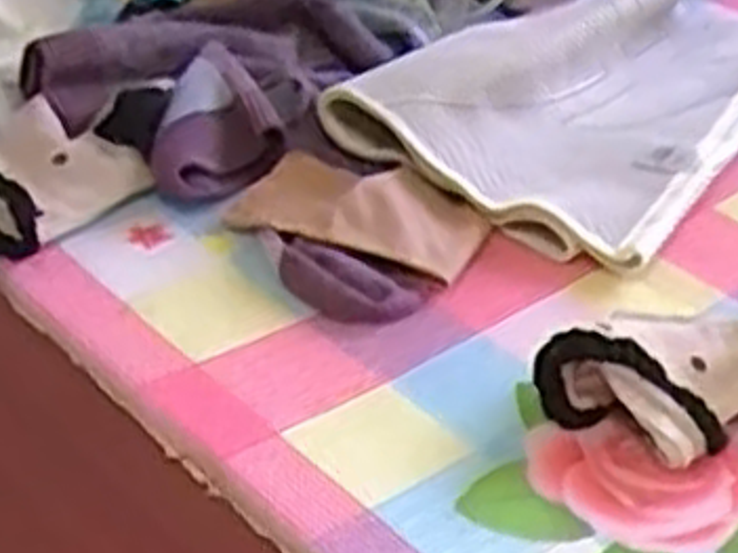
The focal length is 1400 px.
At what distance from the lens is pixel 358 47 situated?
0.705 meters

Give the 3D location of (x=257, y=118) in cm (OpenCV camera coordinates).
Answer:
(-4.9, -6.9, 61.7)

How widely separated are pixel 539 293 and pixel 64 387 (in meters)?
0.196

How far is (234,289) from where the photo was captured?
1.841 ft

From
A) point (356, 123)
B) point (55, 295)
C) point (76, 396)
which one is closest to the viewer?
point (76, 396)

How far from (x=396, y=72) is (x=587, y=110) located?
10.4cm

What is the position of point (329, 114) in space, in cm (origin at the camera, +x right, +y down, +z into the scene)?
(-1.8, -7.4, 64.2)

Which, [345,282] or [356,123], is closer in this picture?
[345,282]

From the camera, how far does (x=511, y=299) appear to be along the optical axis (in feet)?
1.867

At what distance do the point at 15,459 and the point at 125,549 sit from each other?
5.3cm

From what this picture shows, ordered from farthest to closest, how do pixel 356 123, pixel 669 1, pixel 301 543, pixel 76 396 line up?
pixel 669 1, pixel 356 123, pixel 76 396, pixel 301 543

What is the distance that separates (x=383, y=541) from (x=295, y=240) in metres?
0.161

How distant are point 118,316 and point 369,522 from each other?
0.469ft

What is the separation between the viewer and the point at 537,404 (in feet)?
1.668

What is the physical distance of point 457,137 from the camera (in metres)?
0.644

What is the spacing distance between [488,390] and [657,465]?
0.070 meters

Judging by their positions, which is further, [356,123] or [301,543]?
[356,123]

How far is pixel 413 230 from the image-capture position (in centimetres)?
58.0

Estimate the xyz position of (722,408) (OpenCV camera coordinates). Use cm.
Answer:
(12.5, 4.7, 48.9)

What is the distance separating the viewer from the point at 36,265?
0.565 m

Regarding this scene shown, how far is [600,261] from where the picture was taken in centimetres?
58.5

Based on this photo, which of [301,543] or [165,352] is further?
[165,352]

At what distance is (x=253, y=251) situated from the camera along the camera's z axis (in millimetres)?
575
